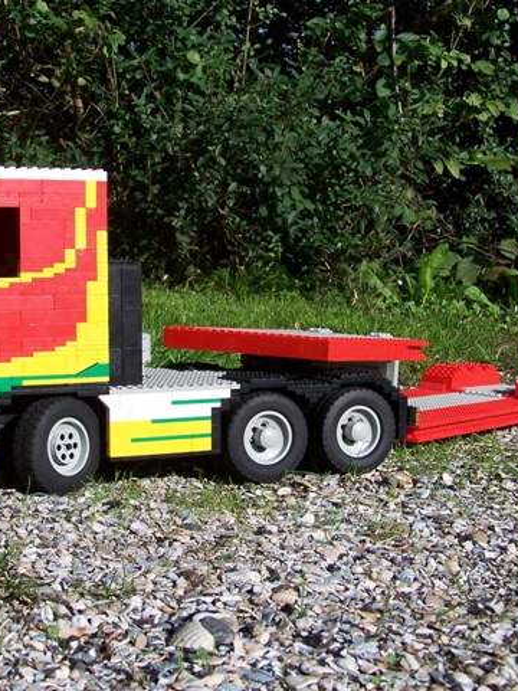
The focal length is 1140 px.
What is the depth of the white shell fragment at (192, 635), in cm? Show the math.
Endpoints: (169, 640), (215, 640)
Physical size ≈ 2.0 cm
Apparent size = 215 − 169 = 46 px
Depth = focal length × physical size ÷ apparent size = 1140 × 2.0 ÷ 46 = 49.6 cm
